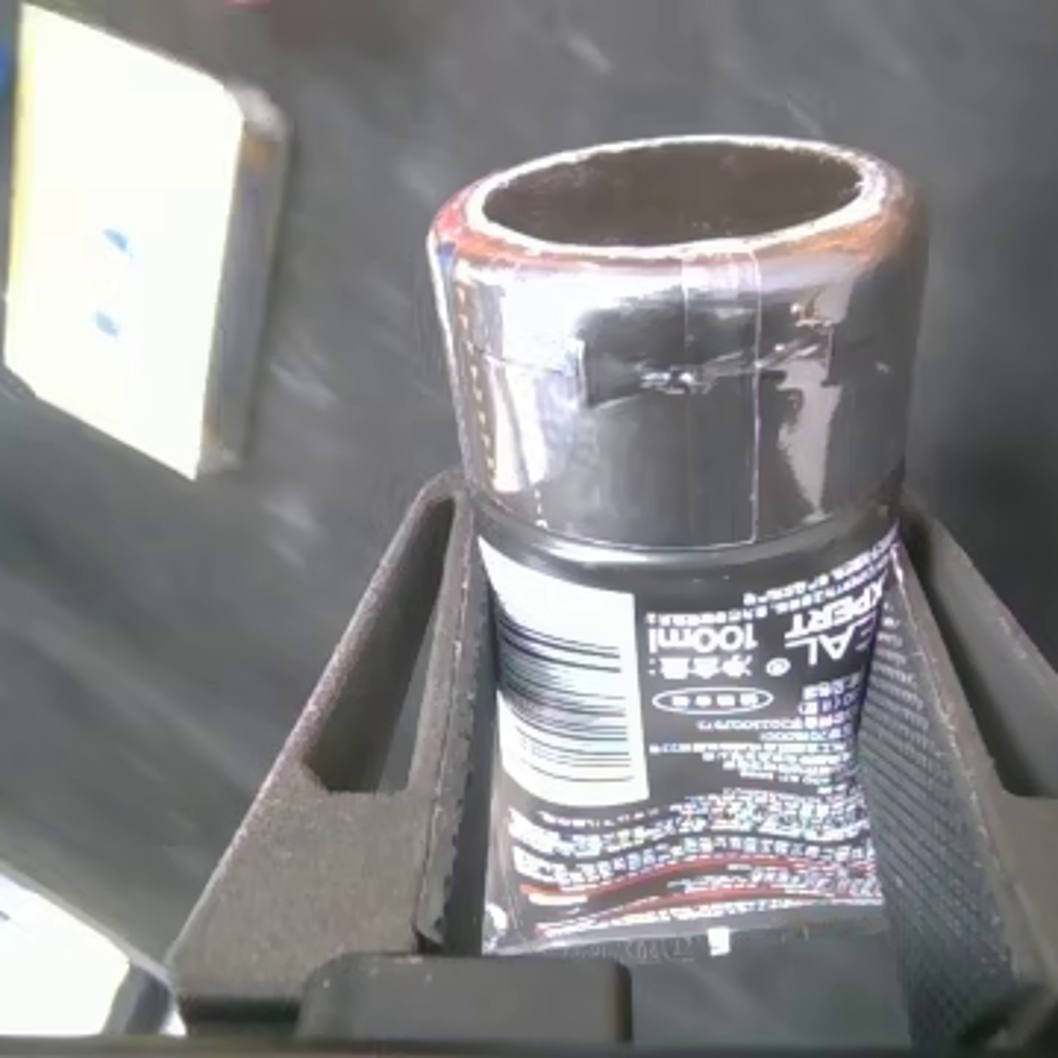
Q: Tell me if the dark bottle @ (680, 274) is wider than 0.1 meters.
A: no
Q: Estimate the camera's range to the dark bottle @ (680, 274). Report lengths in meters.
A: 0.081 meters
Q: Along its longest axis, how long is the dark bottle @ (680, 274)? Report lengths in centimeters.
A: 9.7 centimeters
